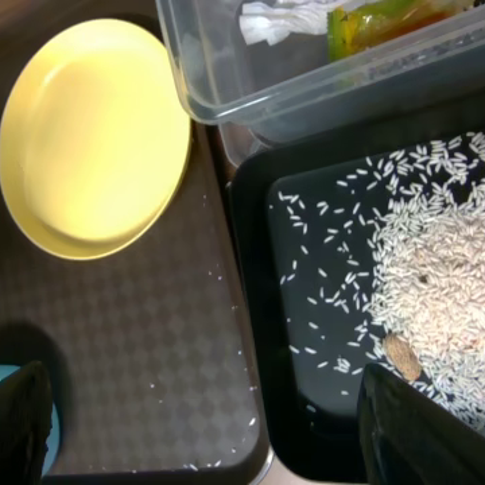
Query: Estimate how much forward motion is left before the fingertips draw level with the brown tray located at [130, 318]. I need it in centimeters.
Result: 20.9 centimeters
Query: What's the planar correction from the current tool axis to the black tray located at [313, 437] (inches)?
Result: Right: 2.8 inches, down: 6.1 inches
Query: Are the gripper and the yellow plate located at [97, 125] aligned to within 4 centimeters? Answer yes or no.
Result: No
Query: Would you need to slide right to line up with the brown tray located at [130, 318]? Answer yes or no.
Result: No
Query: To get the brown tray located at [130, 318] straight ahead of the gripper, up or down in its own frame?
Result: Down
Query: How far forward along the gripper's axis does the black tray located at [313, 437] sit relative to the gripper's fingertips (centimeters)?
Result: 12.6 centimeters
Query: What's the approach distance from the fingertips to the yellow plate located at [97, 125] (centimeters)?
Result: 28.7 centimeters
